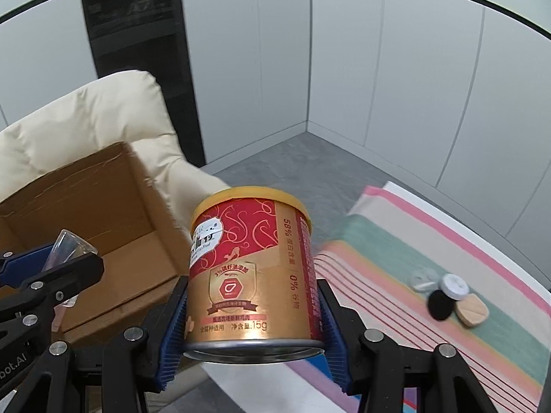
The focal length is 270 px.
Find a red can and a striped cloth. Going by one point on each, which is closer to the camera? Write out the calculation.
Red can: at (251, 267), depth ≈ 8.5 cm
Striped cloth: at (442, 254), depth ≈ 39.7 cm
Comparison: 8.5 < 39.7
Answer: red can
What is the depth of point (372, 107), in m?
1.164
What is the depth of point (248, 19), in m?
0.933
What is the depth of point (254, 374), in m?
0.295
